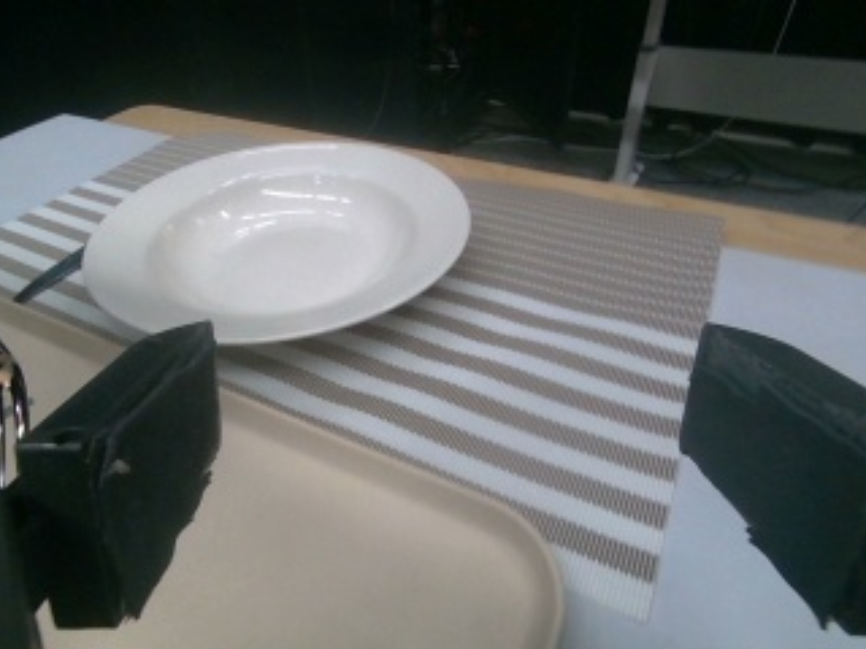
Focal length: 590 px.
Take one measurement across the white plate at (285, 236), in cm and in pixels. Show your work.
True size ≈ 20.6 cm
Edge pixels: (86, 267), (470, 219)
Size in pixels = √((470 − 86)² + (267 − 219)²) = 387 px
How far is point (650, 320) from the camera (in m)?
0.303
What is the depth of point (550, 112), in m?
1.686
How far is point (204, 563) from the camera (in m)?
0.210
